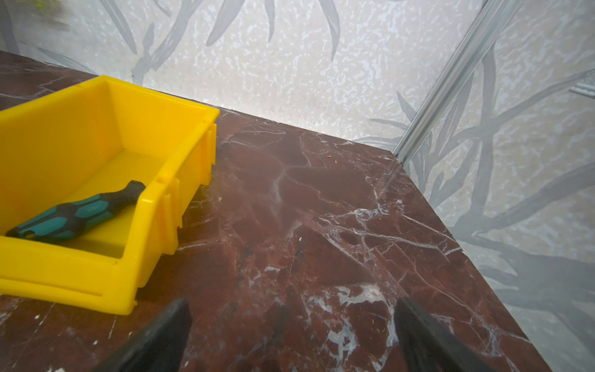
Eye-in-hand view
lateral/vertical alignment correction for the yellow bin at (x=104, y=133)
I need it in cm.
Left 19.9 centimeters; up 3.7 centimeters.
Robot, how far forward along the tool axis is the yellow bin from your fingertips? I need it in cm.
Roughly 15.5 centimeters.
